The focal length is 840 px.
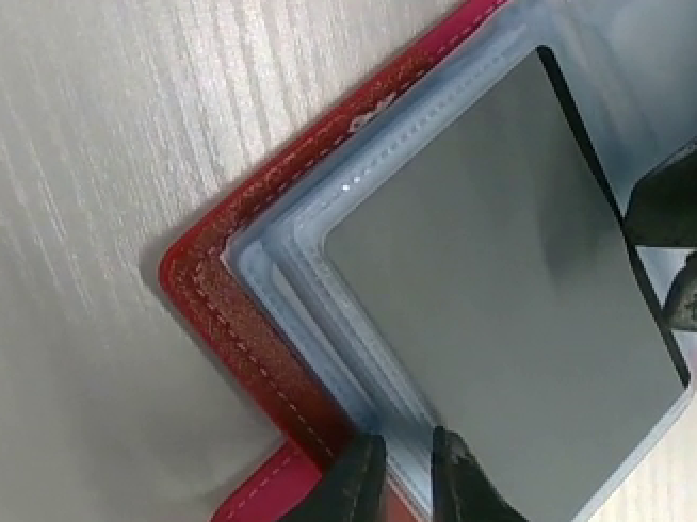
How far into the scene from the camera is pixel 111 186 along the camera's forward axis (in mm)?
124

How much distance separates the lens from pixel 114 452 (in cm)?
13.1

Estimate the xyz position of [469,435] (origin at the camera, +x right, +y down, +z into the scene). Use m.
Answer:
(0.022, 0.032, 0.149)

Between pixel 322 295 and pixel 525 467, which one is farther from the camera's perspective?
pixel 525 467

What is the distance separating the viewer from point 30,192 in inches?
4.68

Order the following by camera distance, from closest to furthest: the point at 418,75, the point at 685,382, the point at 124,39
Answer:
the point at 124,39 < the point at 418,75 < the point at 685,382

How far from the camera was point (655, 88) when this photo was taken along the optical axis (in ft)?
0.515

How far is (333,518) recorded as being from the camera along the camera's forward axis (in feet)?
0.325

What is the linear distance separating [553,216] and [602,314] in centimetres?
2.5

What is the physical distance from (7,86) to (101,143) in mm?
14

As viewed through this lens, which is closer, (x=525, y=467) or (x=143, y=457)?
(x=143, y=457)

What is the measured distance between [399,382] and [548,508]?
0.158 ft

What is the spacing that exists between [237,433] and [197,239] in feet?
0.113

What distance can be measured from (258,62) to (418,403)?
0.061m

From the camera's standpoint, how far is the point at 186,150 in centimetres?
12.8

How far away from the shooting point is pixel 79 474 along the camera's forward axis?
0.423 feet

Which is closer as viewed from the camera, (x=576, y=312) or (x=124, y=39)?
(x=124, y=39)

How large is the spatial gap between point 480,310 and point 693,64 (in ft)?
0.214

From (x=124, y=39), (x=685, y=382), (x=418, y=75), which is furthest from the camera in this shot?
(x=685, y=382)

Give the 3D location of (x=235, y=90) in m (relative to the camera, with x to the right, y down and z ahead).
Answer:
(-0.017, -0.025, 0.130)

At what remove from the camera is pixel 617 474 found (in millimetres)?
171

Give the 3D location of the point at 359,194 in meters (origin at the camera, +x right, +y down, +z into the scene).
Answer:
(0.002, -0.010, 0.131)

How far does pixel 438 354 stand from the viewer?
143 mm
